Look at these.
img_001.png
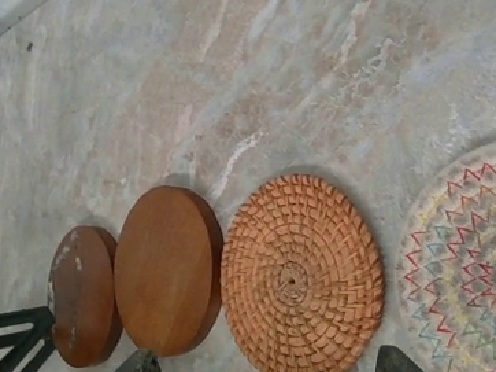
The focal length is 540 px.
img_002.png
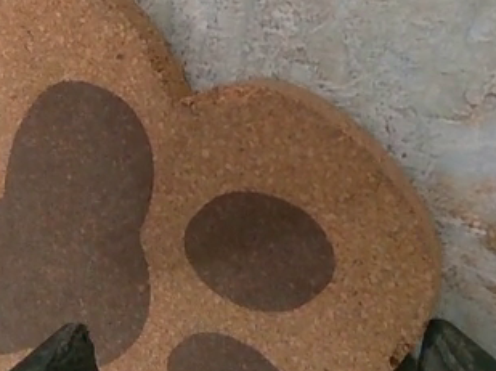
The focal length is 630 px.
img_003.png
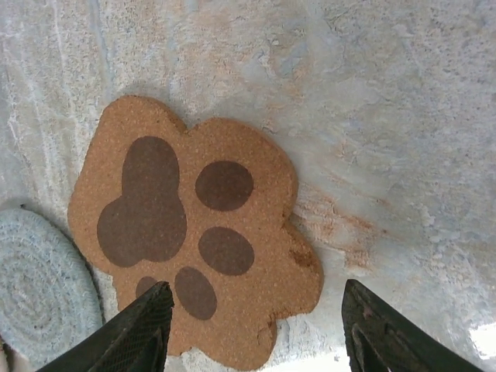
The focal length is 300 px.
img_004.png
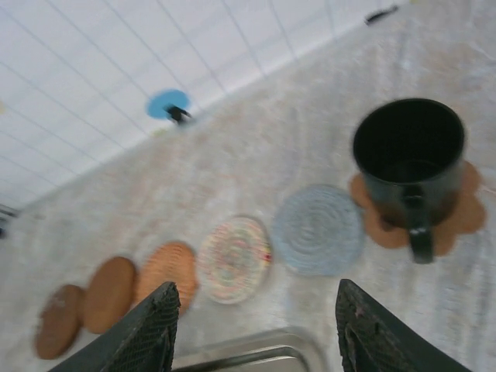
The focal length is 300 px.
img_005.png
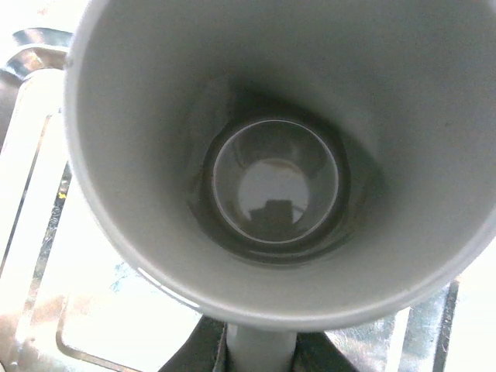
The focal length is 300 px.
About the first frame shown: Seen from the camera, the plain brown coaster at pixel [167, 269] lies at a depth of 345 millimeters.
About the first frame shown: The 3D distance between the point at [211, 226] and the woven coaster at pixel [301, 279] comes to 75 millimeters.
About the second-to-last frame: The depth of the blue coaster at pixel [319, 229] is 336 millimeters.
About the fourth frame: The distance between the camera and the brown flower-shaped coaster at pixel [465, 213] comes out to 275 millimeters.
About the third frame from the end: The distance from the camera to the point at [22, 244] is 173 millimeters.
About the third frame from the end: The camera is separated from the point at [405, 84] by 93 millimeters.
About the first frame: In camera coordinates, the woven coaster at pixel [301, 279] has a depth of 272 millimeters.
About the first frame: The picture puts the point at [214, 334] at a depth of 323 millimeters.
